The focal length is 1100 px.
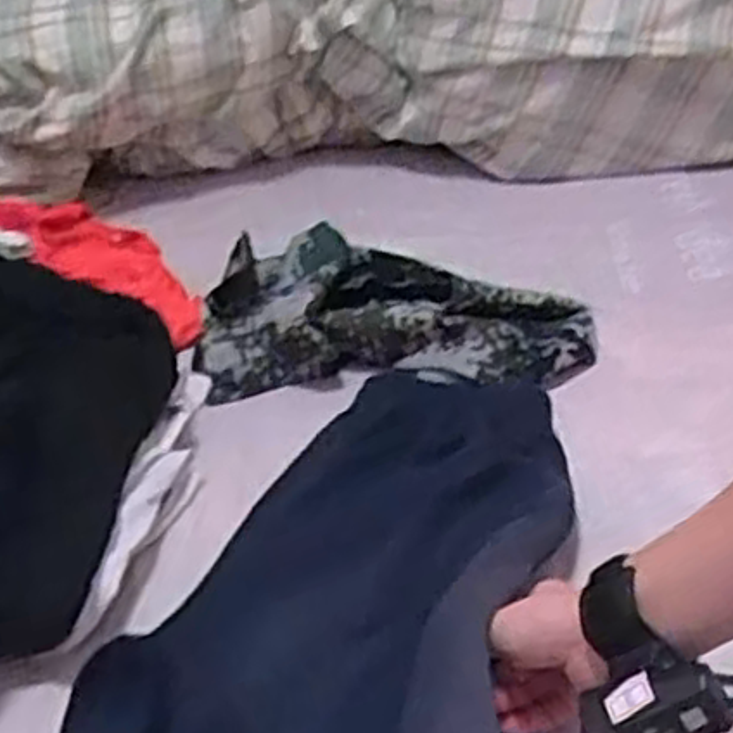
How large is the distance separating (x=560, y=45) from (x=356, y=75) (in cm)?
24.3

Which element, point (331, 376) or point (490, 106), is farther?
point (490, 106)

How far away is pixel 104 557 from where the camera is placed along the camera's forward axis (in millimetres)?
758

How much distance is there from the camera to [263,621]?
2.380 ft

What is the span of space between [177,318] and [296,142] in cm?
40.5

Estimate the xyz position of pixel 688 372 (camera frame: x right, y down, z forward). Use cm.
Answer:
(27.3, 0.5, 92.2)

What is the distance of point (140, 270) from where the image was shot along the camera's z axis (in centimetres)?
112.2

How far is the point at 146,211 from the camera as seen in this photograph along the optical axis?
1.298 metres

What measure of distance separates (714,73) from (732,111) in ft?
0.169

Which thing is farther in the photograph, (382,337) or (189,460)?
(382,337)

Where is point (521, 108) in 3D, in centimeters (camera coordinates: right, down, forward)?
(17.2, -28.8, 120.4)

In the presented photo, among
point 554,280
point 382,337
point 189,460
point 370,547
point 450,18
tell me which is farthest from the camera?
point 450,18

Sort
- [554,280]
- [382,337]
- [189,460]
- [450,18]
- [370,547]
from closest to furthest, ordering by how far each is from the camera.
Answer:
[370,547], [189,460], [382,337], [554,280], [450,18]

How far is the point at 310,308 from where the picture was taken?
96.7 centimetres

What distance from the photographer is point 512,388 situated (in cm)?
88.8

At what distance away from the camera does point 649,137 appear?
1.218 meters

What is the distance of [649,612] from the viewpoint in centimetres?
55.0

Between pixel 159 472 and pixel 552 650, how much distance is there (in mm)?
368

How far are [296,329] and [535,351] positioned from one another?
0.207 meters

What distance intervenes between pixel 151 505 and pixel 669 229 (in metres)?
0.628

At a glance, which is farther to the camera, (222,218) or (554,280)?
(222,218)

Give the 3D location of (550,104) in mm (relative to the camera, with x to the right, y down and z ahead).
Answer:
(203, -289, 1193)

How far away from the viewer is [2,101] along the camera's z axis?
122.1cm
